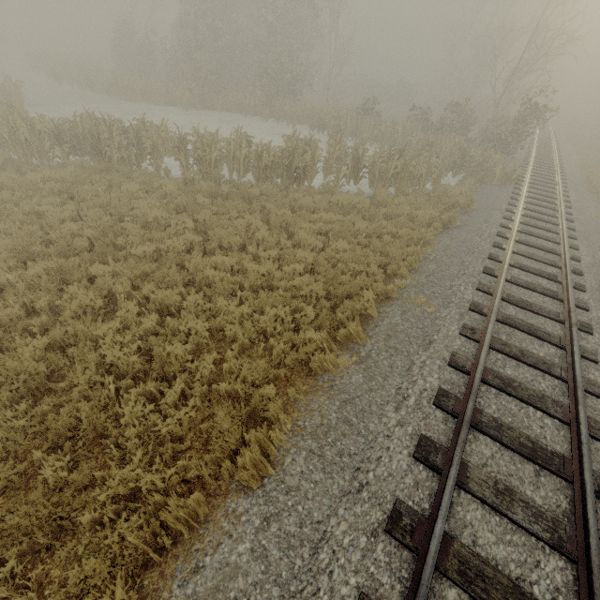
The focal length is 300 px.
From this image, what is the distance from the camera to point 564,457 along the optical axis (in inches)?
171

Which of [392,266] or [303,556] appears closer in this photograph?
[303,556]

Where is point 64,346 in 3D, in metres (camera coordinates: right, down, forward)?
(-4.53, 0.89, 5.77)

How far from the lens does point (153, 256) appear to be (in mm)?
8305

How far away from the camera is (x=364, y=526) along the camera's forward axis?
353 cm

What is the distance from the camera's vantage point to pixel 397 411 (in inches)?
190

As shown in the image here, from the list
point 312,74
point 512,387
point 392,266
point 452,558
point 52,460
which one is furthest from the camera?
point 312,74

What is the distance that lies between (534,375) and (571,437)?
1.25 m

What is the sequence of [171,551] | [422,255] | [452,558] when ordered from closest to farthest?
[452,558], [171,551], [422,255]

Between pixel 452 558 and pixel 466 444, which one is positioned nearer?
pixel 452 558

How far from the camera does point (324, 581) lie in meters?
3.14

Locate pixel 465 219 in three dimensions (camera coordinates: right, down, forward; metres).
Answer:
(6.52, -3.16, 11.83)

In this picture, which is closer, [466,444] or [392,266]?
[466,444]

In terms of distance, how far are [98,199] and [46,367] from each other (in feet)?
22.1

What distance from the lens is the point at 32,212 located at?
9.26 metres

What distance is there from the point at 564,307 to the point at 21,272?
13.0 m

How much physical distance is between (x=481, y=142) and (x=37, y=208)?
2774cm

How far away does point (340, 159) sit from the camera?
1562cm

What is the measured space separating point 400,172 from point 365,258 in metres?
7.32

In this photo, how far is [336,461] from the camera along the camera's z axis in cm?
419

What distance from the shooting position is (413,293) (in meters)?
7.58
